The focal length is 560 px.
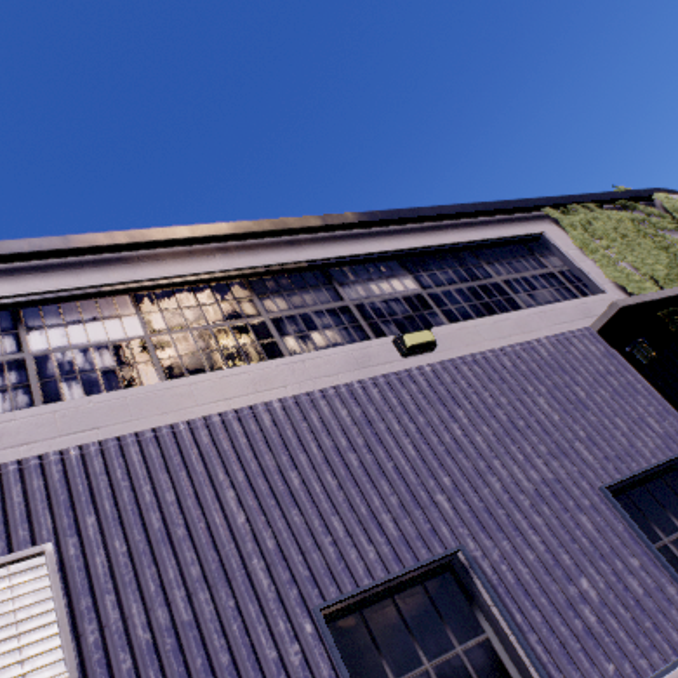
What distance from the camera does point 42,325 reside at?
554 cm

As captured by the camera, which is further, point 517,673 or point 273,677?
point 517,673

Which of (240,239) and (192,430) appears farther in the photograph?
(240,239)

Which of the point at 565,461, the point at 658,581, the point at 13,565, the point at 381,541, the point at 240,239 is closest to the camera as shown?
the point at 13,565

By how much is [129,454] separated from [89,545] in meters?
0.86

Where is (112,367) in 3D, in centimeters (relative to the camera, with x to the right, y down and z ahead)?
(-235, 30, 548)

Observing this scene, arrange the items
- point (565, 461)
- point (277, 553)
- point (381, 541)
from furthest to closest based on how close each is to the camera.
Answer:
point (565, 461)
point (381, 541)
point (277, 553)

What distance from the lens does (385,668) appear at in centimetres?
442

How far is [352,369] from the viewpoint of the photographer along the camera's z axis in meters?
6.32

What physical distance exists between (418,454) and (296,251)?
3219mm

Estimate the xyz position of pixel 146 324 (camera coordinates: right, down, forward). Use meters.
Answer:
(-2.17, -0.16, 6.01)

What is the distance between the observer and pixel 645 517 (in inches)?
252

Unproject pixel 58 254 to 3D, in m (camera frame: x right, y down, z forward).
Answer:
(-3.24, -0.97, 6.06)

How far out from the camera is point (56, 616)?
3703 mm

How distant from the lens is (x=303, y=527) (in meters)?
4.83

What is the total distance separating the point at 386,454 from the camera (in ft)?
18.6

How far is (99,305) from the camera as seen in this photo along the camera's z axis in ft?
19.6

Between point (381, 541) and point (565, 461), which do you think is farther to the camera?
point (565, 461)

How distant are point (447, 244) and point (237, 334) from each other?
3.96m

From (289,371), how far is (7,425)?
2801 millimetres

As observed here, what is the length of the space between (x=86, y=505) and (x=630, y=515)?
554 cm

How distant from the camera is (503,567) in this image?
5.22m

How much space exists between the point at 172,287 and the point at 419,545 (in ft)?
12.9
